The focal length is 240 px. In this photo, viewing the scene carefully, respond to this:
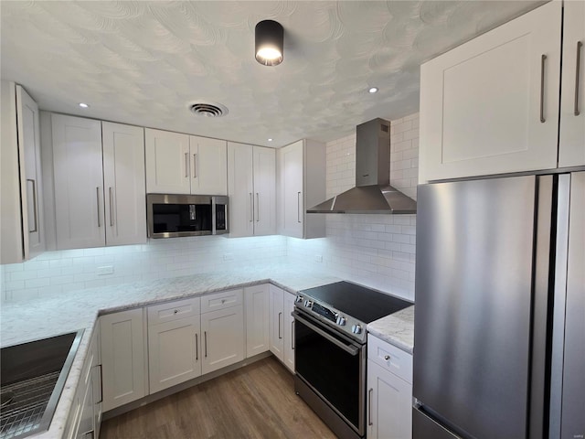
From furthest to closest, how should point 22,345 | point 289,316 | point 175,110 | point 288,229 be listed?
point 288,229 > point 289,316 > point 175,110 > point 22,345

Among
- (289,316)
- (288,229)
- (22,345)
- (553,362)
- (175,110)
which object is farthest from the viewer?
(288,229)

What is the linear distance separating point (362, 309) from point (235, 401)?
4.73ft

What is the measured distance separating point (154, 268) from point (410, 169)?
8.84ft

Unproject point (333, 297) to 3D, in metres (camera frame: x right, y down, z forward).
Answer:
(0.35, 0.68, 2.11)

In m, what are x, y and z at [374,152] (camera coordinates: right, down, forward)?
(0.70, -0.57, 2.06)

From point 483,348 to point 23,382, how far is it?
203 centimetres

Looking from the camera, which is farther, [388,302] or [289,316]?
[289,316]

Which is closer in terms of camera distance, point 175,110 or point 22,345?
point 22,345

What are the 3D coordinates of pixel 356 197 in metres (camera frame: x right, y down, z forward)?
(0.54, -0.19, 2.03)

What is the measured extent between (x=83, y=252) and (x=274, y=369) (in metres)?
2.22

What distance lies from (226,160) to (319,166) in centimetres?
107

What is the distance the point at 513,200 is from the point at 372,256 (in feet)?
4.94

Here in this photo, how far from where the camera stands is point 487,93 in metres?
1.04

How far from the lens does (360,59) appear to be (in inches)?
49.3

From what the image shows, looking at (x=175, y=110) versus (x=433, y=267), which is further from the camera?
(x=175, y=110)

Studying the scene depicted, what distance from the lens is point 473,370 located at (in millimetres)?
1040

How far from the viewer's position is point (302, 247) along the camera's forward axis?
3.24 meters

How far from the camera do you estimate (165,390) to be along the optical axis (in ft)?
7.30

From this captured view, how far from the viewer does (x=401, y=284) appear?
6.96 feet

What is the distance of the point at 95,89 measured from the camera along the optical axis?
5.09 ft

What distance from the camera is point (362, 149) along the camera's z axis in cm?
214

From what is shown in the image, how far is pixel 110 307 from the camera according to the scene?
1879 millimetres
